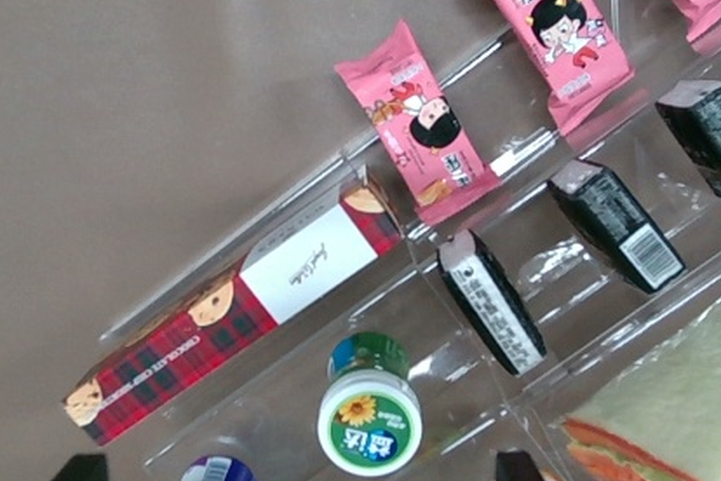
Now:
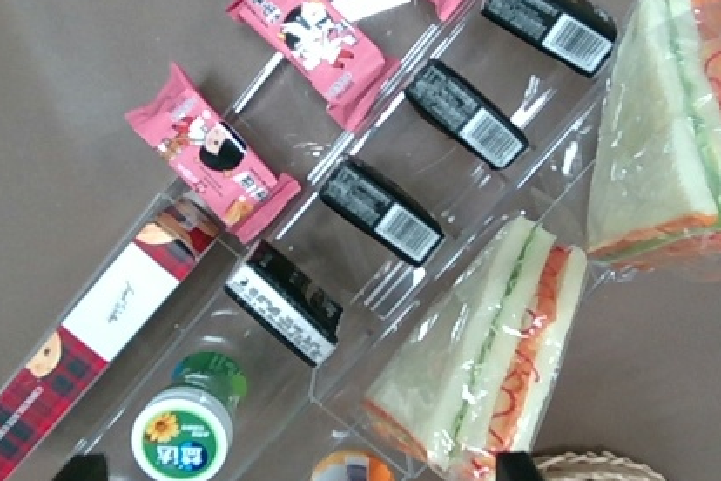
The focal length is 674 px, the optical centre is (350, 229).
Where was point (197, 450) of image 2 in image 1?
[388, 440]
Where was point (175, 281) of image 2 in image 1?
[373, 254]
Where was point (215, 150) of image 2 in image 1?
[428, 124]
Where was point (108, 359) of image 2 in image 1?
[279, 322]
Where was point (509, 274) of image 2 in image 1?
out of view
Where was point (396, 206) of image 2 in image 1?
[647, 226]
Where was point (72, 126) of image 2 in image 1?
[253, 64]
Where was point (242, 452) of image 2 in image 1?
hidden
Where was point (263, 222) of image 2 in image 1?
[451, 209]
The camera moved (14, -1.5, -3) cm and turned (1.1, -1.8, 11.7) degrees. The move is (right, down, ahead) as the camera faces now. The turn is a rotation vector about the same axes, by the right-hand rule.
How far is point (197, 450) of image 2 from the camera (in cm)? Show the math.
Match in image 1: (388, 440)
Lens distortion: small
With the camera's turn undone = (388, 440) rotated by (-1.1, 1.8, -11.7) degrees = (453, 441)
Disparity in x = 453 - 197 = 256 px
Pixels from centre = 453 - 350 = 103 px
Depth = (focal length × move right - pixels from centre × move ahead) / disparity = (674 × 14 - 103 × (-3)) / 256 = (9436 - (-309)) / 256 = 9745 / 256 = 38.1 cm
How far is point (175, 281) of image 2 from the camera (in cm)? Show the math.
Match in image 1: (373, 254)
Lens distortion: small
With the camera's turn undone = (373, 254) rotated by (-1.1, 1.8, -11.7) degrees = (400, 260)
Disparity in x = 400 - 175 = 225 px
Pixels from centre = 400 - 350 = 50 px
Depth = (focal length × move right - pixels from centre × move ahead) / disparity = (674 × 14 - 50 × (-3)) / 225 = (9436 - (-150)) / 225 = 9586 / 225 = 42.6 cm
